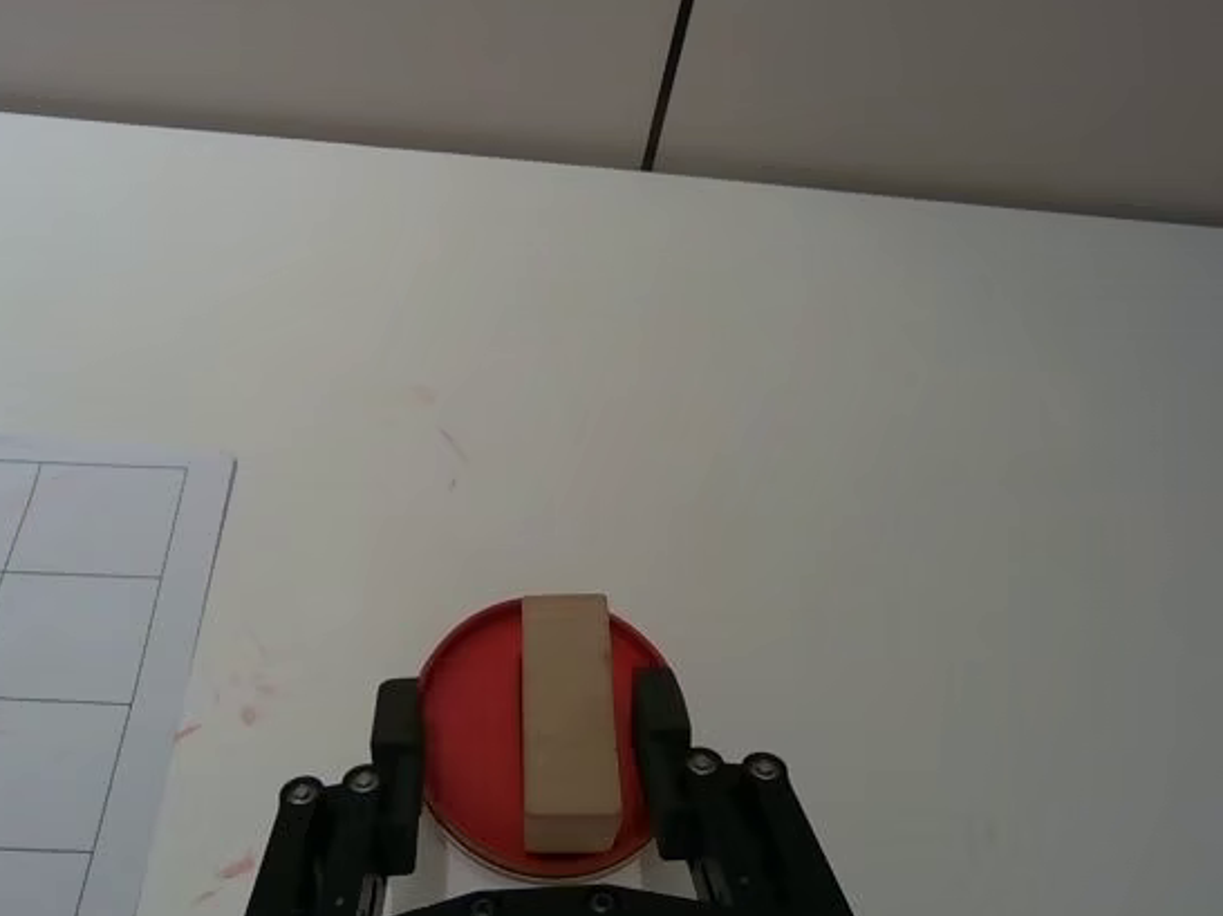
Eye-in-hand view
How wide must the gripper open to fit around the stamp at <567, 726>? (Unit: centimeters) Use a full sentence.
For the stamp at <567, 726>, the width is 1.8 cm.
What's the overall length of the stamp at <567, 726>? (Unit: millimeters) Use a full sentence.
The longest measurement of the stamp at <567, 726> is around 53 mm.
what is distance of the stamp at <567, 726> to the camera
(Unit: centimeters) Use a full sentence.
The stamp at <567, 726> lies at roughly 17.5 cm from the camera.
